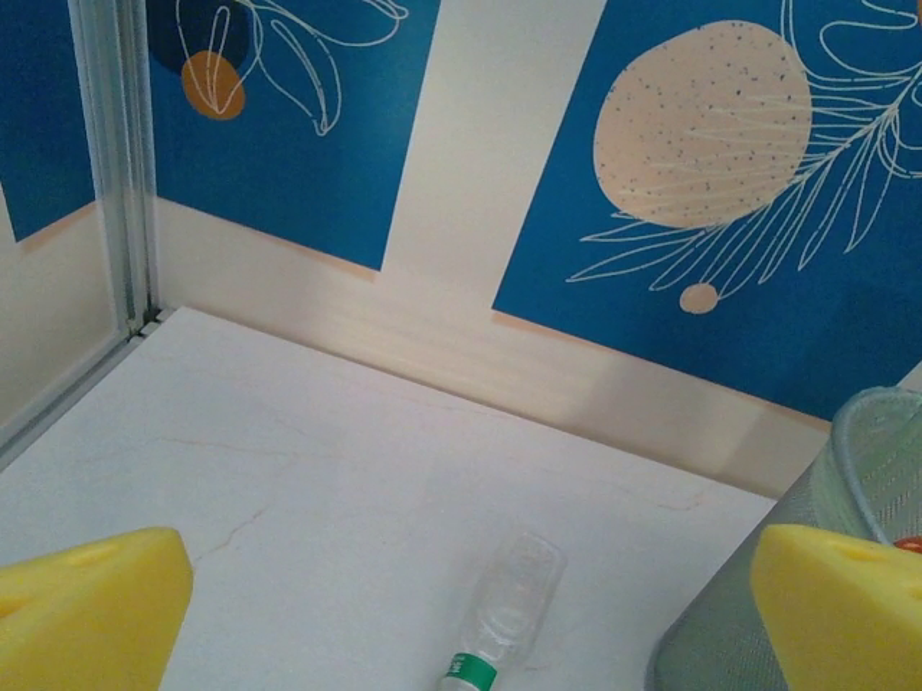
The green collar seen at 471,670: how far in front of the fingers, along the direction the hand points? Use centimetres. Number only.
18.9
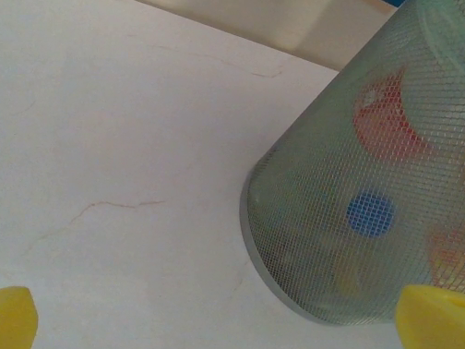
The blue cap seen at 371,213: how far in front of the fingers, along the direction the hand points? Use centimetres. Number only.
13.5
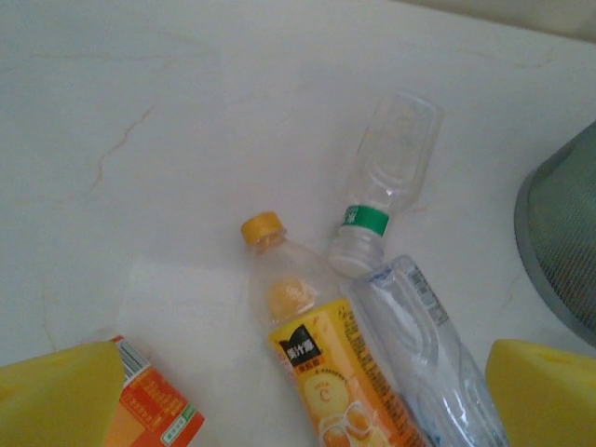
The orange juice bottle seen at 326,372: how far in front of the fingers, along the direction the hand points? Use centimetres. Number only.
9.1
